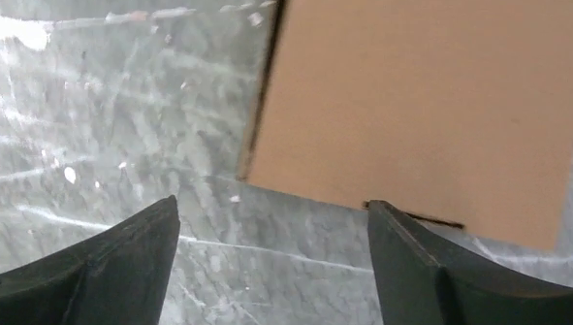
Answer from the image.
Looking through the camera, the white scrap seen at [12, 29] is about 0.23 metres away.
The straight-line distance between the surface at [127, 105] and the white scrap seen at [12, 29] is 0.07 metres.
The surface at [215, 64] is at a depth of 0.25 metres.
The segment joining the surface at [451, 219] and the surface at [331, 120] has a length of 0.08 metres.
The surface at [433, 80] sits 0.22 metres from the camera.
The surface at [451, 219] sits 0.22 metres from the camera.
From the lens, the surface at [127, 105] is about 0.24 metres away.
